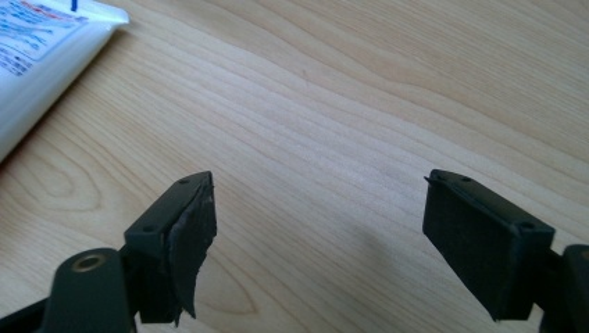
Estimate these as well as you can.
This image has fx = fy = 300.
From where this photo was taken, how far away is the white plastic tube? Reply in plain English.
It's about 12.9 cm away.

